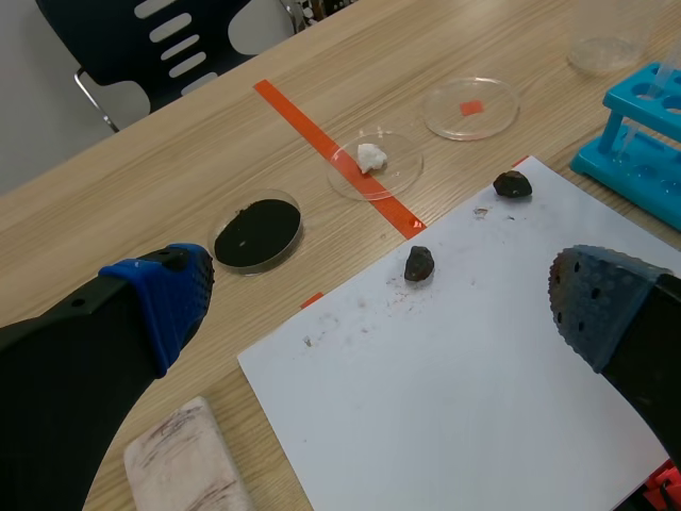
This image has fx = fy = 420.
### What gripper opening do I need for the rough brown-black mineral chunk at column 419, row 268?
2.1 cm.

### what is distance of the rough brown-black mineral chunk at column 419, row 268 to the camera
30.9 cm.

